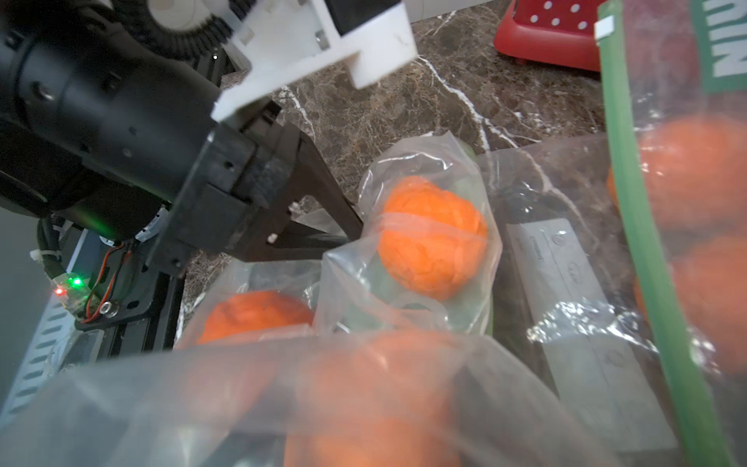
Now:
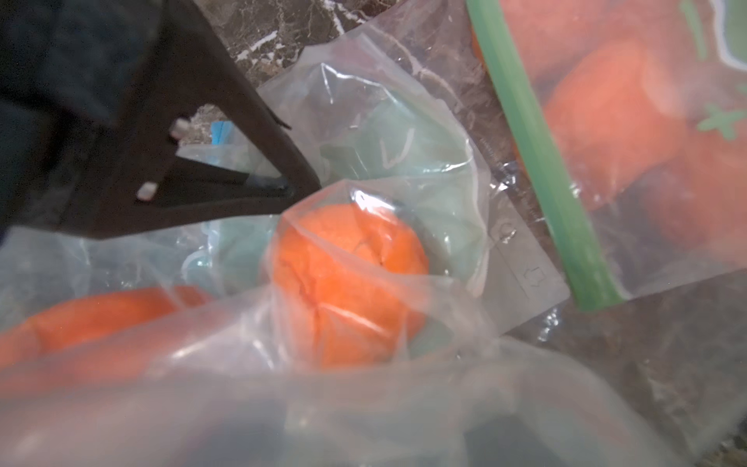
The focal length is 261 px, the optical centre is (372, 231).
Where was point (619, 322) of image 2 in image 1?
out of view
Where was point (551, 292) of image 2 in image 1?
[655, 432]
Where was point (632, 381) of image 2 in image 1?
out of view
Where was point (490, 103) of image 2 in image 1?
[615, 234]
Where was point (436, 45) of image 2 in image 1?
[570, 170]
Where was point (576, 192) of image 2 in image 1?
[698, 359]
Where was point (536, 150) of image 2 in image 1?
[664, 312]
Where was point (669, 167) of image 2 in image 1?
out of view
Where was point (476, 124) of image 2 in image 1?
[597, 250]
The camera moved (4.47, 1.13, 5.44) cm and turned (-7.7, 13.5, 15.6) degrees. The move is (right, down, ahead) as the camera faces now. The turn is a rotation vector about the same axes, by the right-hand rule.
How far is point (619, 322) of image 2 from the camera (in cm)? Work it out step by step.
Same point in image 1: out of view, so can't triangulate
Estimated depth ≈ 13.2 cm
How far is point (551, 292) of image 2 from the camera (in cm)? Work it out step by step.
Same point in image 1: (655, 432)
Lens distortion: small, but non-square pixels can throw off triangulation
Estimated depth ≈ 13.8 cm
